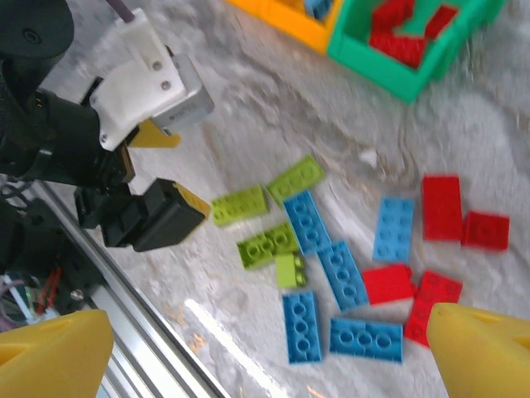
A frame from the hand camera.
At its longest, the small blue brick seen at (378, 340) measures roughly 63 millimetres.
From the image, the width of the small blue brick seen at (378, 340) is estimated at 30 millimetres.
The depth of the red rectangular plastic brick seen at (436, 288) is 285 millimetres.
